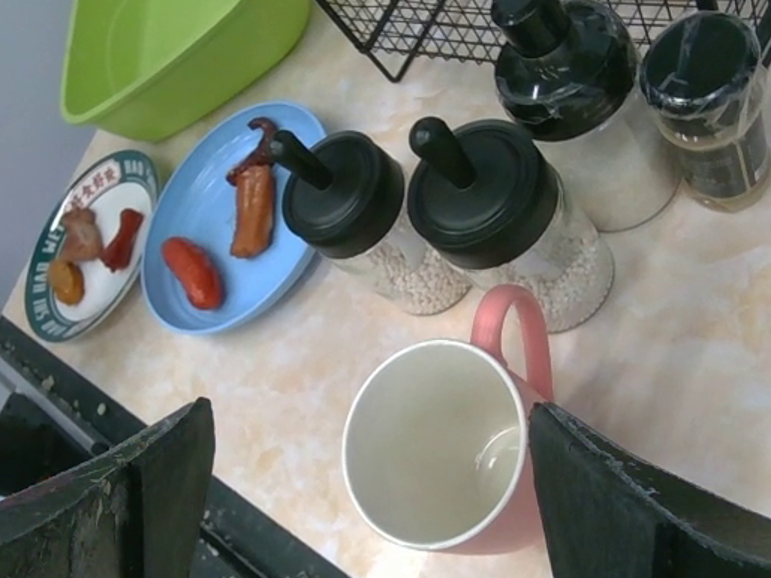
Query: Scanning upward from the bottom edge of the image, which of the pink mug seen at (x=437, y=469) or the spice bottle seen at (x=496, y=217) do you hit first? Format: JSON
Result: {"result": "the pink mug"}
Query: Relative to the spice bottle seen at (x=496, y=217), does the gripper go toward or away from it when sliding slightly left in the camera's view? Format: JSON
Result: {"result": "away from"}
